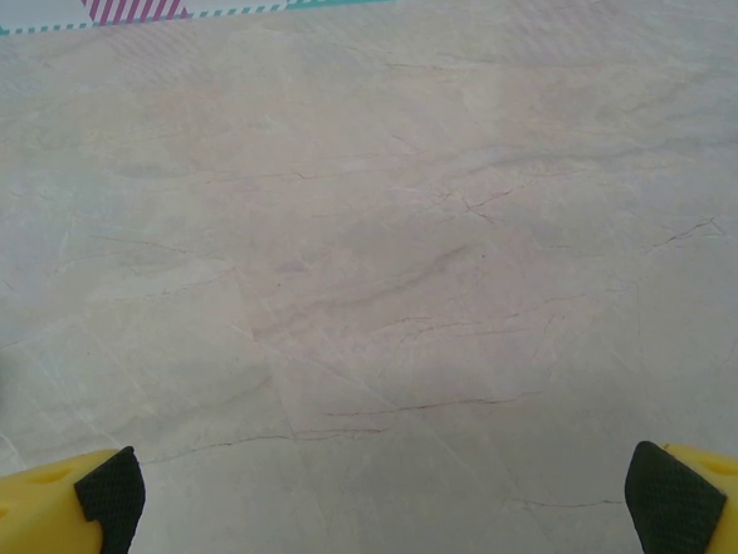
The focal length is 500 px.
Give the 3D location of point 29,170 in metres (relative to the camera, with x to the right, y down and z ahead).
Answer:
(-0.196, -0.062, 0.287)

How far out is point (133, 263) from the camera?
229mm

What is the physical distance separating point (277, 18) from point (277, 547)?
0.36 m

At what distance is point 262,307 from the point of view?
8.01 inches

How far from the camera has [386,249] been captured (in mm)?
215

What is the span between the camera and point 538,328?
18.1 cm

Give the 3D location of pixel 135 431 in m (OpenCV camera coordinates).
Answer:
(-0.083, 0.055, 0.175)

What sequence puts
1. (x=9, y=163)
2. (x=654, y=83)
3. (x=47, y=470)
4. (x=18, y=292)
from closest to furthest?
1. (x=47, y=470)
2. (x=18, y=292)
3. (x=654, y=83)
4. (x=9, y=163)

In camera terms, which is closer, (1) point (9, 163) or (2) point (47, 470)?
(2) point (47, 470)

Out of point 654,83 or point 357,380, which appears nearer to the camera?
point 357,380

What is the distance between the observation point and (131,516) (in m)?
0.09

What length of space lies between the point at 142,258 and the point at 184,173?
5.9 centimetres

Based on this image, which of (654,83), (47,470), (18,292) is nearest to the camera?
(47,470)

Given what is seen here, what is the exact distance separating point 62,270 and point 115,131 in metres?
0.11

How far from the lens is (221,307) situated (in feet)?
0.68

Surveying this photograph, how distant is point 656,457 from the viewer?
8.2 cm

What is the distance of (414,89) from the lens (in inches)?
11.38

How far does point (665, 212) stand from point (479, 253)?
82 mm

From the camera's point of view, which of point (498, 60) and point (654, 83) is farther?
point (498, 60)

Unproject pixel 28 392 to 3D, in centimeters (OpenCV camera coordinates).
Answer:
(-13.2, 4.5, 19.1)

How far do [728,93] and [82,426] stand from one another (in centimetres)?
33.5

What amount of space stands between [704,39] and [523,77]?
110 mm

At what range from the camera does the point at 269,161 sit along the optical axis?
263 mm
